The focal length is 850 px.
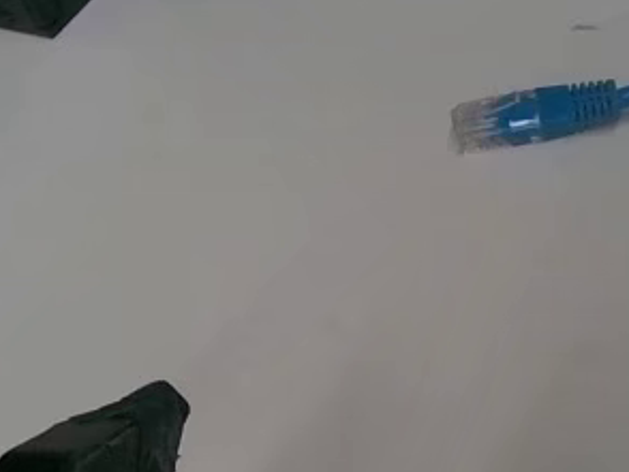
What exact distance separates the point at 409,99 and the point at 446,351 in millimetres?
79

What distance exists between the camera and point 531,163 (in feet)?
0.667

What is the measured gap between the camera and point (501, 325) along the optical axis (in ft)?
0.575

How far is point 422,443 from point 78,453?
3.85 inches

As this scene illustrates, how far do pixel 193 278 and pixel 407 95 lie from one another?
0.076m

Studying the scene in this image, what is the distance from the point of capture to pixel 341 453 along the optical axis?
0.536 feet

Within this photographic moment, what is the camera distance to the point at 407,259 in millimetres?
192

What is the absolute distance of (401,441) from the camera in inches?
6.40

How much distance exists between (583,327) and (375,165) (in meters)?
0.068

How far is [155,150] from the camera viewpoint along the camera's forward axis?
234 mm

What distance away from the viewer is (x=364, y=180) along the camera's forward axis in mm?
209

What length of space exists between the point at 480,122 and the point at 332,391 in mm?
80

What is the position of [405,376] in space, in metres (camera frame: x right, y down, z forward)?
(0.019, 0.029, 0.172)

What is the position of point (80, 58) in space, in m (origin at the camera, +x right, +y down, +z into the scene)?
(-0.070, -0.053, 0.271)

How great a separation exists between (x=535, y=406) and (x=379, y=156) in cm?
7.9

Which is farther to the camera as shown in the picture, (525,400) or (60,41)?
(60,41)

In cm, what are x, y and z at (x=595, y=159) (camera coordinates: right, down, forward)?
(6.7, -1.8, 20.0)

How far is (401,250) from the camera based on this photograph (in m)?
0.194

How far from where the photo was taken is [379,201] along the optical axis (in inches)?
8.04
